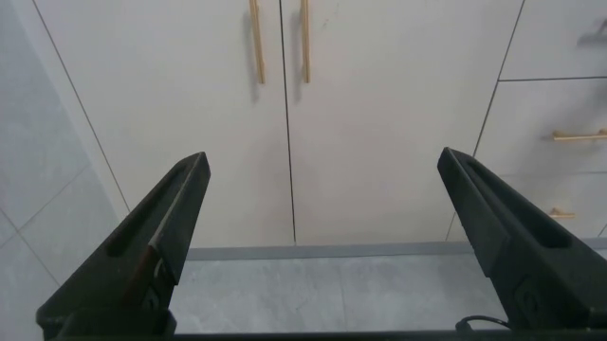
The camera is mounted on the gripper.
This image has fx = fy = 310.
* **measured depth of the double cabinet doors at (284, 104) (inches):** 23.3
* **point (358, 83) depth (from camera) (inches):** 22.5
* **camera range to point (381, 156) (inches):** 26.3
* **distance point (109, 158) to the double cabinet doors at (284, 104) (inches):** 15.6
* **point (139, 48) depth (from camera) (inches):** 20.7
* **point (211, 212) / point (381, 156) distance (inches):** 16.7
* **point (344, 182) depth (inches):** 27.9
